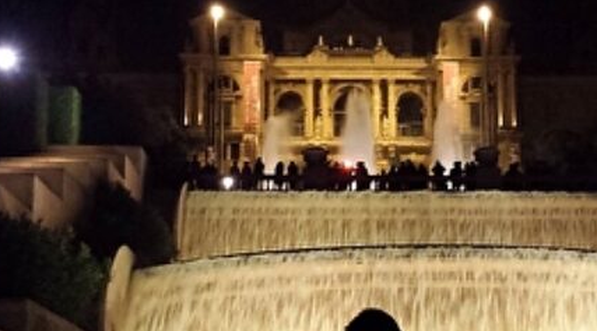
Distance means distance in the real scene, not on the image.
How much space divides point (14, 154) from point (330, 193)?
5403 mm

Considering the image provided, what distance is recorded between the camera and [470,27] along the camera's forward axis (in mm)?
59927

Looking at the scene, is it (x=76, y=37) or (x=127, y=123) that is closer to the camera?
(x=127, y=123)

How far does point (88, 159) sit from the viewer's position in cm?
2011

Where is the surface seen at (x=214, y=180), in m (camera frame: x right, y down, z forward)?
(-1.60, 0.30, 25.54)

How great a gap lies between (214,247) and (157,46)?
51.0 m

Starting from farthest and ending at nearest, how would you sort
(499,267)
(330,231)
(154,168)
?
1. (154,168)
2. (330,231)
3. (499,267)

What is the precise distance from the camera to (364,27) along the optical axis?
62.8 m

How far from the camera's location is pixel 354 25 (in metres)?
62.8

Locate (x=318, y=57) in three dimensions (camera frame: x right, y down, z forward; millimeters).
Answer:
(868, -4707, 58515)

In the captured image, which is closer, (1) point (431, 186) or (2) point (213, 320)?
(2) point (213, 320)

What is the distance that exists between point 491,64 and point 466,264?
44.8 metres

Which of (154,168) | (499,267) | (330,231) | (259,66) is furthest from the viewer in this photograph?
(259,66)

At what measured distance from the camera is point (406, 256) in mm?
14947

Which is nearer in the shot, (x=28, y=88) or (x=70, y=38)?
(x=28, y=88)

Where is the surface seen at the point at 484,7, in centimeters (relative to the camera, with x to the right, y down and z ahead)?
(739, -627, 5280)

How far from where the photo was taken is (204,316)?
49.7ft

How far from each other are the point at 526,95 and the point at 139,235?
4547 centimetres

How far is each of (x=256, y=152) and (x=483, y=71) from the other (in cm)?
1081

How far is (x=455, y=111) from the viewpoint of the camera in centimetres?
5749

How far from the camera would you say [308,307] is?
1488cm

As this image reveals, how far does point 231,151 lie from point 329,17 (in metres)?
10.0

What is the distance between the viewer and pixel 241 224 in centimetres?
2021
